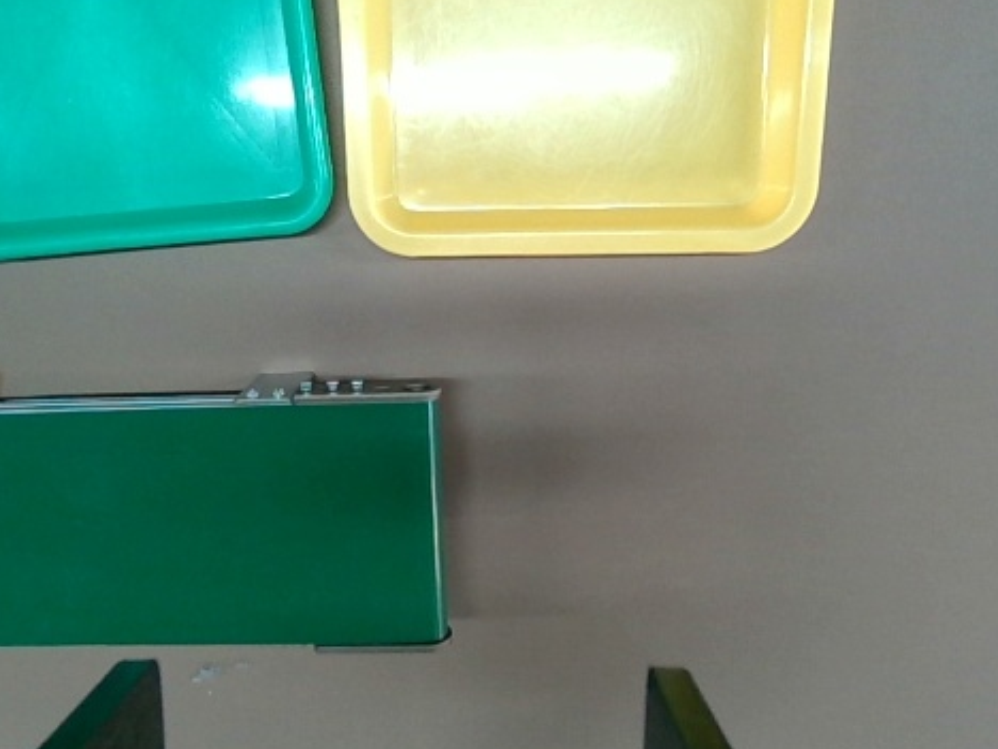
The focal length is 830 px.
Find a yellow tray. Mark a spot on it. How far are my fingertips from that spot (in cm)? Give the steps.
Where the fingertips would meet: at (411, 688), depth ≈ 16.4 cm
Yellow tray: at (585, 54), depth ≈ 47.2 cm
Forward = object depth - fingertip depth = 47.2 - 16.4 = 30.8 cm
Right of the fingertips ≈ 7.9 cm
Down from the fingertips ≈ -25.1 cm
Total distance = sqrt(forward^2 + right^2 + down^2) = sqrt(30.8^2 + 7.9^2 + (-25.1)^2) = 40.5 cm
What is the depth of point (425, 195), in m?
0.496
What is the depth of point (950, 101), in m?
0.471
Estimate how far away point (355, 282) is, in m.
0.511
